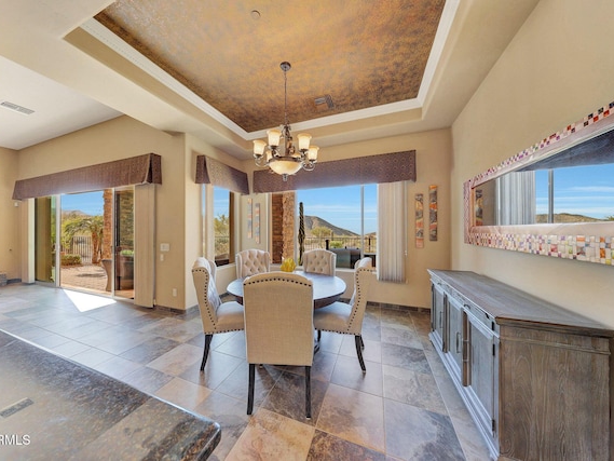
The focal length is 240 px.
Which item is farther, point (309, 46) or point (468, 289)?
point (309, 46)

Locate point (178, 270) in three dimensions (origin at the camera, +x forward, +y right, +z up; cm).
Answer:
(365, -203, -62)

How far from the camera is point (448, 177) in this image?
3.60 m

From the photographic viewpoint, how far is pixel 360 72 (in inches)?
109

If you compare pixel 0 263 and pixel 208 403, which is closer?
pixel 208 403

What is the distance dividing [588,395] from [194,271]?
2.62 meters

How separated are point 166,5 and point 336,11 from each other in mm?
1390

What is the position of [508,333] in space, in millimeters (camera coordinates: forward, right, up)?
(1344, 1090, -557)

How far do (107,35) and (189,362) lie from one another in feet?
10.5

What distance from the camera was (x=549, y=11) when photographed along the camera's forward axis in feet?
5.22

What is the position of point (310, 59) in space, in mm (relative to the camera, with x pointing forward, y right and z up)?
(2537, 22, 1818)

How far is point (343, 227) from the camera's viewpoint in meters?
5.25

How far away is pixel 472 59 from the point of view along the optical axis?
7.22 feet

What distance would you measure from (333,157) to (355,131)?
645mm

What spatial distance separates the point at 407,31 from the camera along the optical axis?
2226 mm

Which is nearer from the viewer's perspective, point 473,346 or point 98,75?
point 473,346

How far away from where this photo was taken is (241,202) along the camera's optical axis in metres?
4.91

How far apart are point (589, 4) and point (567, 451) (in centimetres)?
228

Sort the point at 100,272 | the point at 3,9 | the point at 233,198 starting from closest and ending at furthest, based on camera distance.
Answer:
1. the point at 3,9
2. the point at 233,198
3. the point at 100,272

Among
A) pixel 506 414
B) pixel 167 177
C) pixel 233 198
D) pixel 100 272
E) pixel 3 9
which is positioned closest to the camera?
pixel 506 414

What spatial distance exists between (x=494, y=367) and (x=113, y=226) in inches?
224

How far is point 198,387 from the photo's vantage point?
6.54 feet

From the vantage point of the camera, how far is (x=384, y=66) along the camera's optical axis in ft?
8.77
